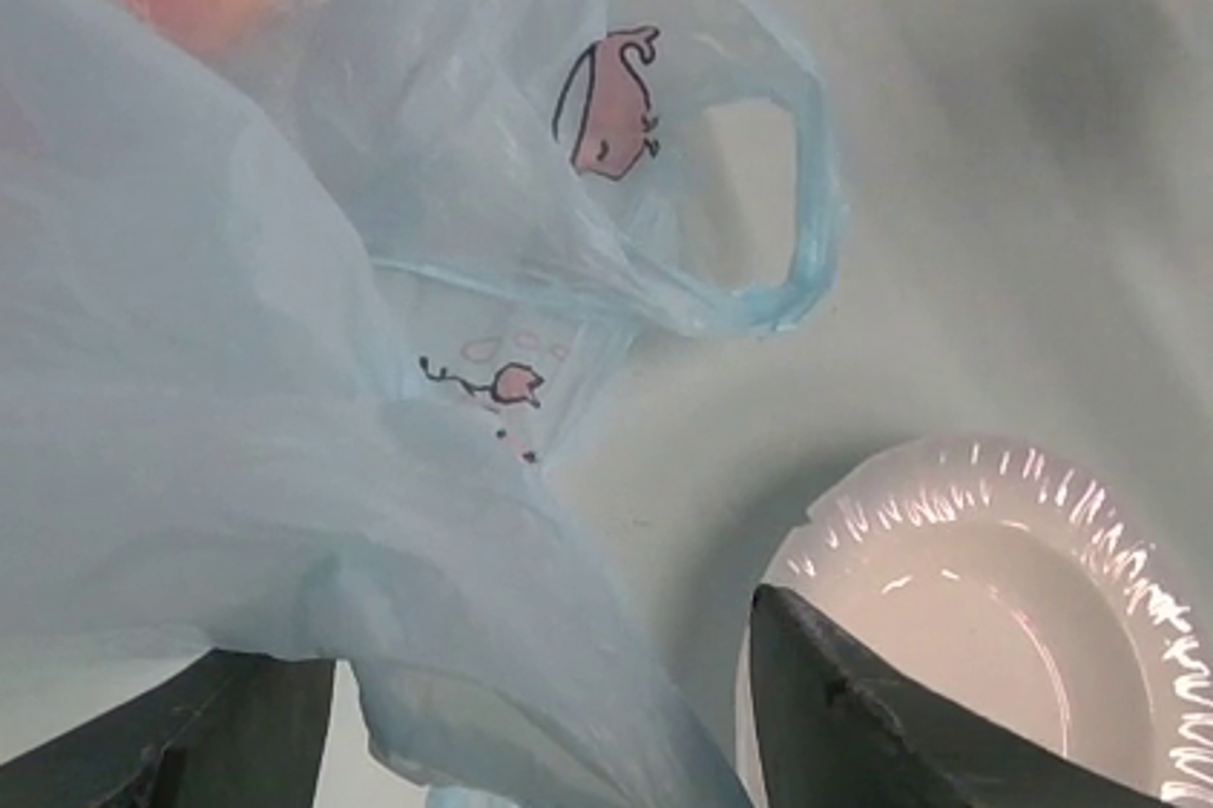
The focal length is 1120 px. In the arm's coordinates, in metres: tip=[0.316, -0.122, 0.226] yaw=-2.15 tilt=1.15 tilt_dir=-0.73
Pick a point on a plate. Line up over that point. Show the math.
Plate: pixel (978, 559)
Where the gripper would land: (336, 684)
Offset right in the picture ≈ 0.233 m
Offset up in the picture ≈ 0.049 m
Picture right, in the arm's axes = (cos(yaw), sin(yaw)) = (cos(-2.15), sin(-2.15)) = (-0.547, -0.837)
Picture up, in the arm's axes = (-sin(yaw), cos(yaw)) = (0.837, -0.547)
Move = offset right × picture right + offset up × picture up = 0.233 × (-0.547, -0.837) + 0.049 × (0.837, -0.547) = (-0.086, -0.222) m
New position = tip + move = (0.316, -0.122) + (-0.086, -0.222) = (0.230, -0.344) m
Distance to move = √((-0.086)² + (-0.222)²) = 0.238 m
Lined up before moving (within 0.02 m)? 0.238 ≥ 0.02, so no
